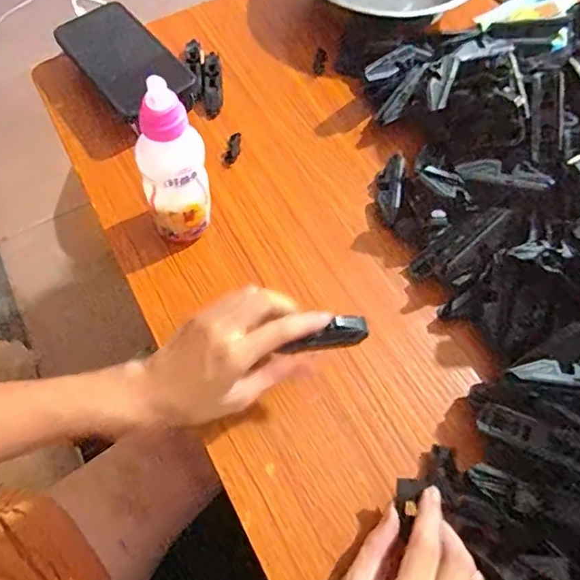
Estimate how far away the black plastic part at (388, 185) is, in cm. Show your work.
Opposite edges: (395, 154), (389, 227)
True size ≈ 6.4 cm
Apparent size = √((395 − 389)² + (227 − 154)²) = 73 px
Focal length ≈ 540 px
Distance = focal length × true size / apparent size = 540 × 6.4 / 73 = 47.3 cm
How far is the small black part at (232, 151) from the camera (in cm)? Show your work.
Opposite edges: (237, 132), (229, 166)
True size ≈ 3.3 cm
Apparent size = √((237 − 229)² + (166 − 132)²) = 35 px
Distance = focal length × true size / apparent size = 540 × 3.3 / 35 = 50.9 cm
